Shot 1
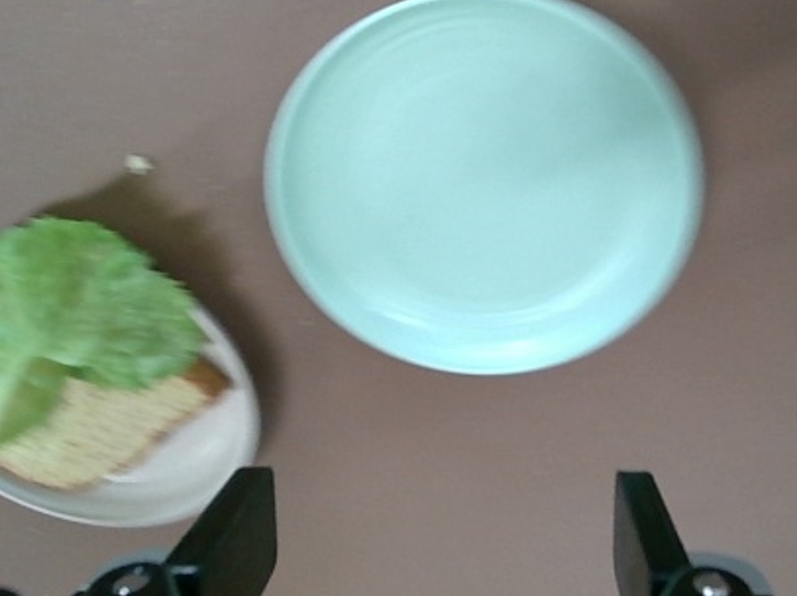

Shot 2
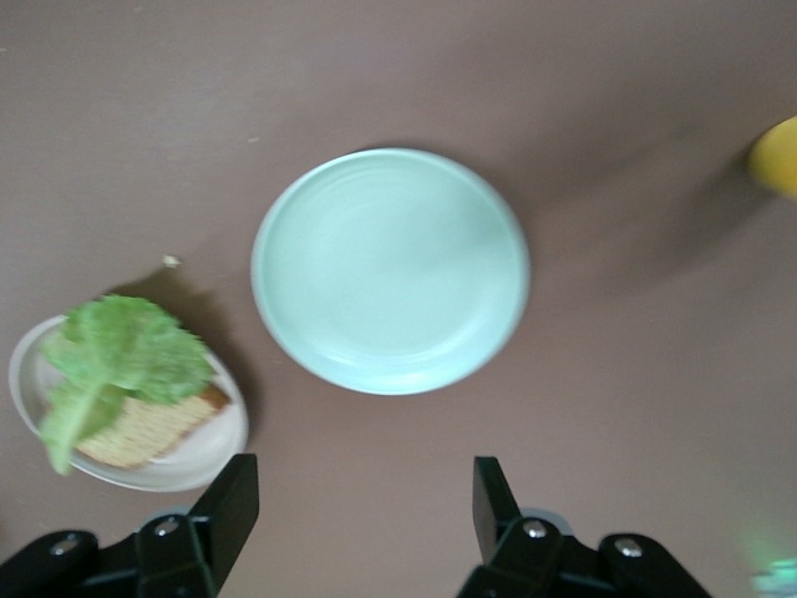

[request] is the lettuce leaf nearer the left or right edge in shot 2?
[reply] left
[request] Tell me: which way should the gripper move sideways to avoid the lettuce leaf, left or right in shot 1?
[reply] right
